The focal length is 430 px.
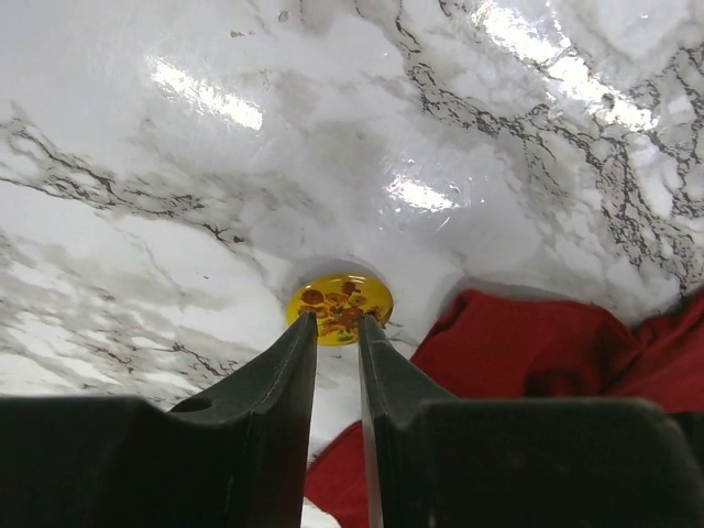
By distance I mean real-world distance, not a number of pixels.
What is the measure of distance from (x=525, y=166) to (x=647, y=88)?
0.042 m

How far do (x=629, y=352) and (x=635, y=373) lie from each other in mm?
16

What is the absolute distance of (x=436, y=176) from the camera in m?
0.147

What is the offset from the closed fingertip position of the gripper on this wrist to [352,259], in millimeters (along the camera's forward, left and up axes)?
(17, -5, 23)

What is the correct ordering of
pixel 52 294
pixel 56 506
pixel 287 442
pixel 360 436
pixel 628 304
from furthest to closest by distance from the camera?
pixel 360 436 > pixel 628 304 > pixel 52 294 > pixel 287 442 > pixel 56 506

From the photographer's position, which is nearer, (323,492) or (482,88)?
(482,88)

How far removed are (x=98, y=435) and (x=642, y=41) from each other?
0.522 ft

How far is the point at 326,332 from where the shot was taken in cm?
18.2

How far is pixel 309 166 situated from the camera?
0.142 m

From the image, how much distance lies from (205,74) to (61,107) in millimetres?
45

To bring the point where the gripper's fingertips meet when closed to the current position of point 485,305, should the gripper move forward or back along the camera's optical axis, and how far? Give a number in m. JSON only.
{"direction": "forward", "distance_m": 0.029}

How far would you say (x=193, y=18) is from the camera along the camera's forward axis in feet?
0.377

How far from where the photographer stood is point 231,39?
0.118 m

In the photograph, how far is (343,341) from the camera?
7.33 inches

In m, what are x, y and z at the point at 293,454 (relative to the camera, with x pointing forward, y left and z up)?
(0.087, 0.013, -0.038)

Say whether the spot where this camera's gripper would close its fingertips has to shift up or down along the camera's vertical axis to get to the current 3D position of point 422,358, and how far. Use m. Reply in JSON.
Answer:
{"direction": "down", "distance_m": 0.022}

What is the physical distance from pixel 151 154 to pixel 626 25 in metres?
0.147

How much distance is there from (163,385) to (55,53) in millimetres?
145

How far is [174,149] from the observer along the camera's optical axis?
13.6 cm

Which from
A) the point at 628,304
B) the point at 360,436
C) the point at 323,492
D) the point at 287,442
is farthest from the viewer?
the point at 323,492

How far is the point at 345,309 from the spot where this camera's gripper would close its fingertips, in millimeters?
25

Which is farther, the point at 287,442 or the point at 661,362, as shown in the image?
the point at 661,362

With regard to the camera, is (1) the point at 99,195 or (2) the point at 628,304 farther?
(2) the point at 628,304

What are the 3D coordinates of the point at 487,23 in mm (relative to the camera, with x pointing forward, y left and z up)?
(119, -37, 69)

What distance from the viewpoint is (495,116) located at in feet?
0.444

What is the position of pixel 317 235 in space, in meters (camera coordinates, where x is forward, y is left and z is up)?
(0.159, 0.014, 0.012)

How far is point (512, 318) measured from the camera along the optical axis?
18.3 centimetres
